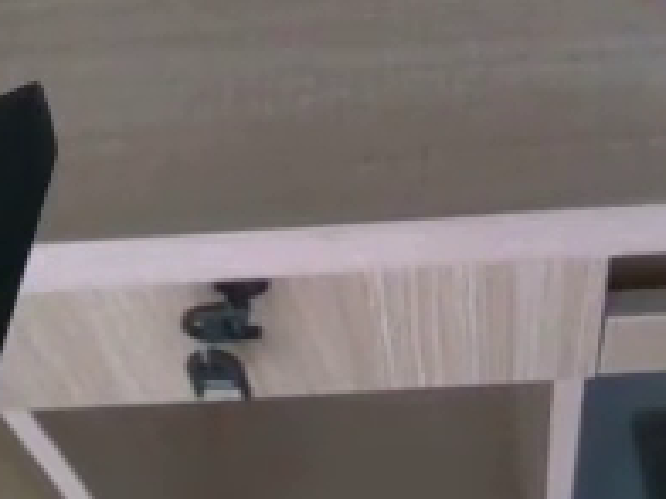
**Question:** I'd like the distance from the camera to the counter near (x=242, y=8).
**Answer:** 18.1 inches

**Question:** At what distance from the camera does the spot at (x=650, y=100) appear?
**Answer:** 16.1 inches

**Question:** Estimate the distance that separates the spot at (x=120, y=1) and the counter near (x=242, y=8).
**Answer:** 2.1 inches

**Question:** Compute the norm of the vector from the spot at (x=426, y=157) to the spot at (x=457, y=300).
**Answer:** 2.8 inches

